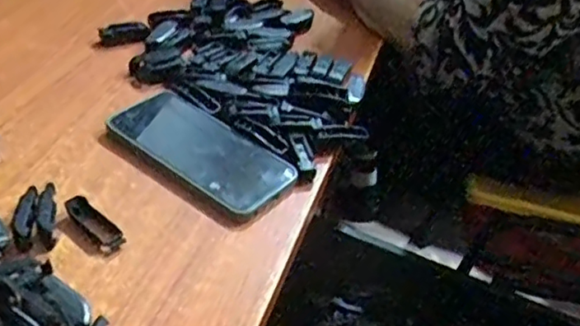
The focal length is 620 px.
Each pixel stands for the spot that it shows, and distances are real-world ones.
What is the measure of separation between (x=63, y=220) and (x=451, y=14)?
1.517ft

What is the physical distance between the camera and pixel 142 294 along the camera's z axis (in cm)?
42.0

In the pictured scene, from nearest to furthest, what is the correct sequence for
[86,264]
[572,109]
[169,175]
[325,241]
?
[86,264] < [169,175] < [572,109] < [325,241]

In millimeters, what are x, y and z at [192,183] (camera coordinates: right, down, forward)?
(-79, 16, 500)

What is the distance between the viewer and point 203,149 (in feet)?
1.689

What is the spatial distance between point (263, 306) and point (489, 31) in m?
0.419

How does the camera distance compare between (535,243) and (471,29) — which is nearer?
(471,29)

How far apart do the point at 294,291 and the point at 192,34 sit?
397 millimetres

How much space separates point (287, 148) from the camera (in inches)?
21.18

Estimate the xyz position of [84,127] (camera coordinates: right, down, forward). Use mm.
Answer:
(-183, -32, 550)

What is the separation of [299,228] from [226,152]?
0.091 meters

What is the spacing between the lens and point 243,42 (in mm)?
667

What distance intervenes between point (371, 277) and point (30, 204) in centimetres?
54.3

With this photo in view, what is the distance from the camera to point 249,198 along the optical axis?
491 mm

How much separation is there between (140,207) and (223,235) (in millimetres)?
71

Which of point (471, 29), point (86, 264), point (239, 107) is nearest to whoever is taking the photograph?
point (86, 264)

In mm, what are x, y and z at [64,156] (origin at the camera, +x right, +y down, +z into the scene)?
(-188, -6, 515)

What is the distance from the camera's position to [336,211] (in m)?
1.400

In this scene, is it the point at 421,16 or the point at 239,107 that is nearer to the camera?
the point at 239,107

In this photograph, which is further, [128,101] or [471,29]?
[471,29]

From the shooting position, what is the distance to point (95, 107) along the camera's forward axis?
578mm

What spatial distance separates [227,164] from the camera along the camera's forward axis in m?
0.510

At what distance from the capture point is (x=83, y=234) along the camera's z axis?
0.449 meters
